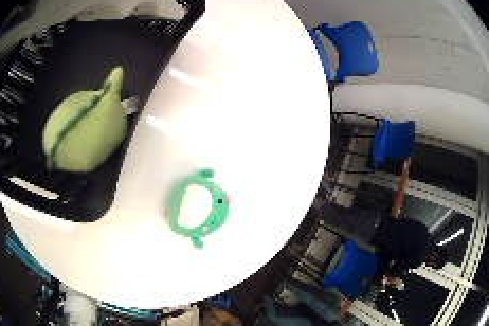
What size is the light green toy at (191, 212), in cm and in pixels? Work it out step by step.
Real size ~ 11.6 cm
Edges: (176, 230), (217, 184)
Apparent size = sqrt((217 - 176)**2 + (230 - 184)**2) = 62 px
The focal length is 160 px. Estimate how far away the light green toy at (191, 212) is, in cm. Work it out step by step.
Distance = focal length * real size / apparent size = 160 * 11.6 / 62 = 29.9 cm
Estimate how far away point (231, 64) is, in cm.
31.5
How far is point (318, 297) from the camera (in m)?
1.160
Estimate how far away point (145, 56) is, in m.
0.205
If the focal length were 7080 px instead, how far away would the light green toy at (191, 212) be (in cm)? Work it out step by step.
Distance = focal length * real size / apparent size = 7080 * 11.6 / 62 = 1324.6 cm
